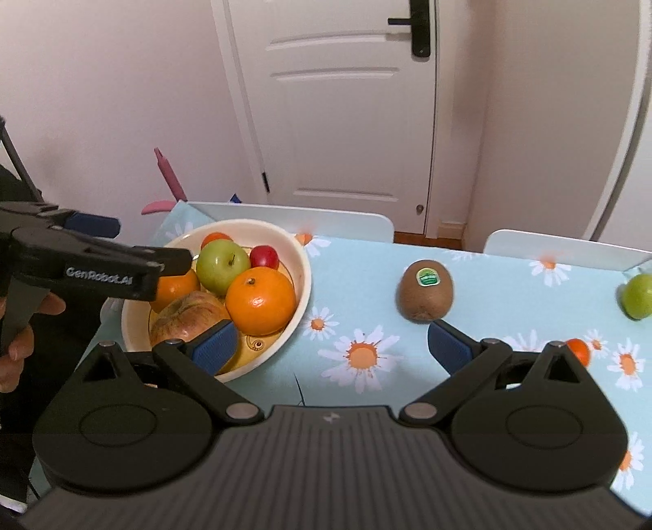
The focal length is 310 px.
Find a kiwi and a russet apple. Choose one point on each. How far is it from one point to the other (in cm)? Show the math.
Kiwi: pixel (426, 290), depth ≈ 24.8 cm
Russet apple: pixel (190, 316), depth ≈ 19.9 cm
Difference across the image ≈ 18.3 cm
Depth difference = 24.8 - 19.9 = 4.9 cm
Distance = sqrt(difference across the image^2 + depth difference^2) = sqrt(18.3^2 + 4.9^2) = 18.9 cm
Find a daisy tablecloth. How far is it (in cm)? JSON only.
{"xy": [367, 285], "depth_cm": 30.2}
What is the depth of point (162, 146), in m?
0.844
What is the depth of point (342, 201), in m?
1.429
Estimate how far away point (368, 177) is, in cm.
129.6
